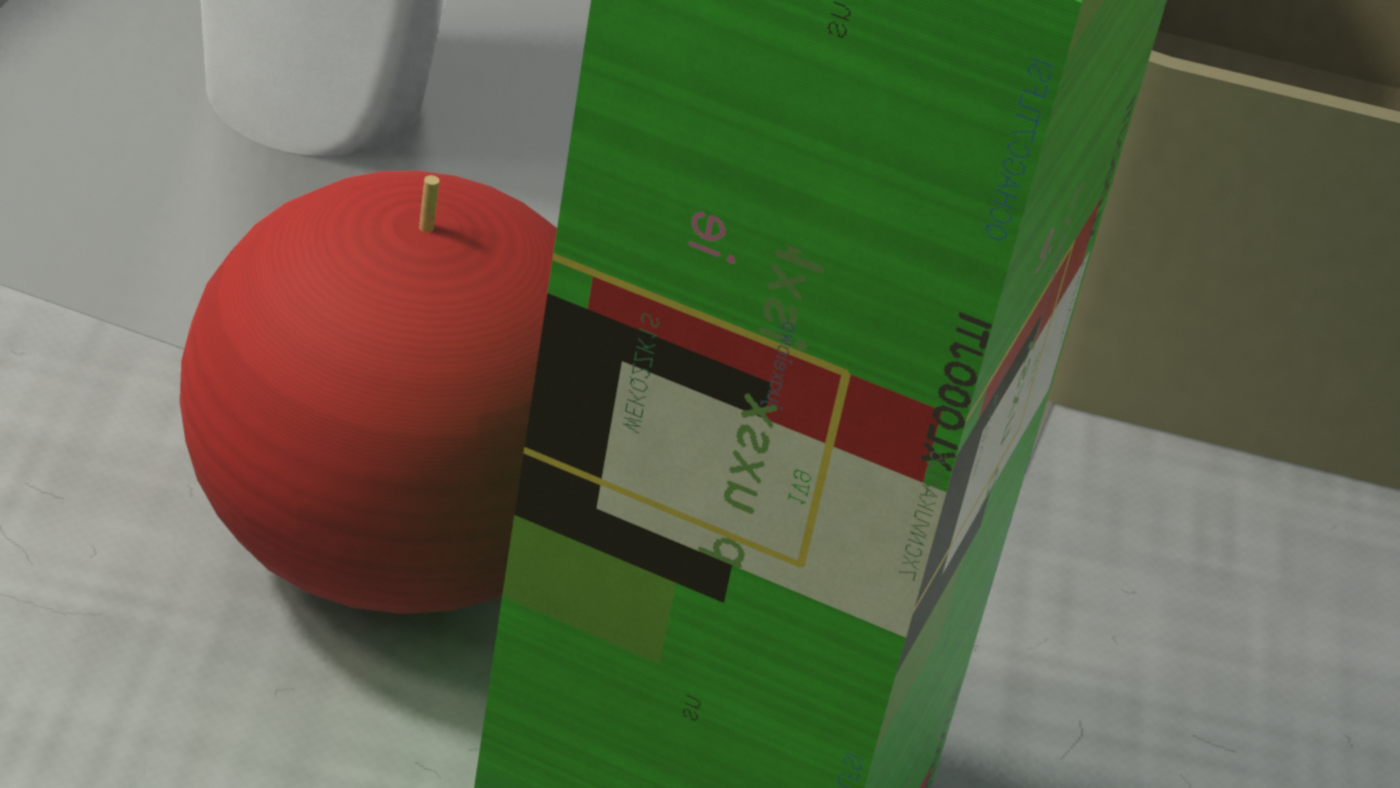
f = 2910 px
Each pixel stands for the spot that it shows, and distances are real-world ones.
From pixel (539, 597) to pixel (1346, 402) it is 0.220 meters.
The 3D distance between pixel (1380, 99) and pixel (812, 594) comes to 0.346 meters.
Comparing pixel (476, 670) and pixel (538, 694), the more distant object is pixel (476, 670).
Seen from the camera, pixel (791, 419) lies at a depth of 0.395 meters.
